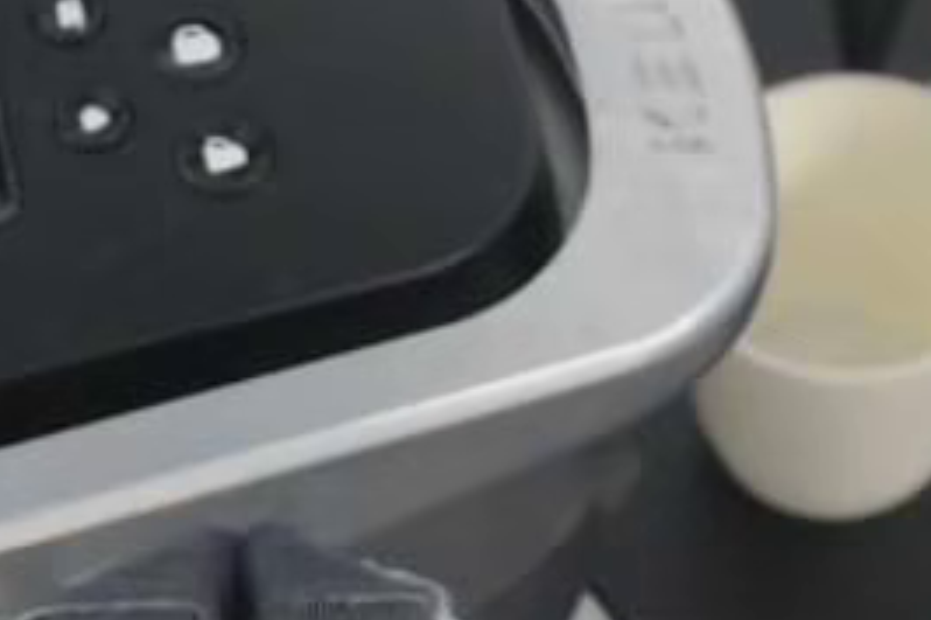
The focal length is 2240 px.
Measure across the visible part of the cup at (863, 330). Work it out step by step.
True span ≈ 10.3 cm
Endpoints: (819, 517), (923, 84)
Apparent span = √((923 - 819)² + (517 - 84)²) = 445 px
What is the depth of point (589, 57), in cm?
25.9
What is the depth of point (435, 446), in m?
0.241
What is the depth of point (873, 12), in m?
0.515
